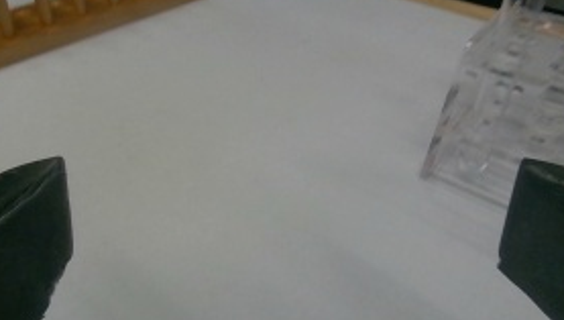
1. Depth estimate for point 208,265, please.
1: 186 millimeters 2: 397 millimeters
1
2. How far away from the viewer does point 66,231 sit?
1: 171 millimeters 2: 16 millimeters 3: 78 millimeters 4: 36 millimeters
3
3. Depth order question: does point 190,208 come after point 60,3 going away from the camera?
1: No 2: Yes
1
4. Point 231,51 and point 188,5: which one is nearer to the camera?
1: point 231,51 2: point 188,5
1
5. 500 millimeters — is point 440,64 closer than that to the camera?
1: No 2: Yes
2
